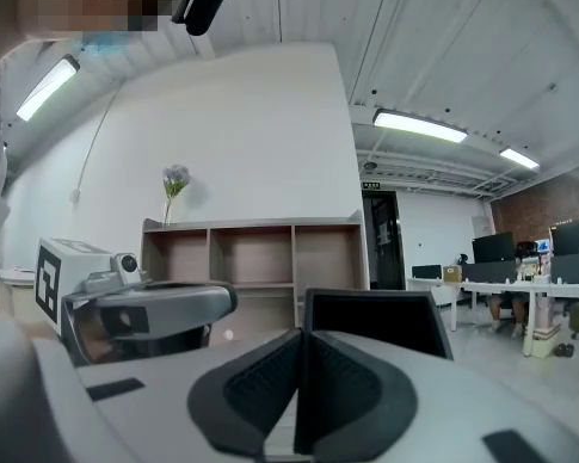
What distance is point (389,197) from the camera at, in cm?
356.9

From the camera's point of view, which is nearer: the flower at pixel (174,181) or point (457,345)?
flower at pixel (174,181)

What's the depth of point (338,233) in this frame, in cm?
74.7

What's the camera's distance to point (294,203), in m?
0.816

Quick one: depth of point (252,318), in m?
0.701

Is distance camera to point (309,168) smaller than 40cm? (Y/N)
N

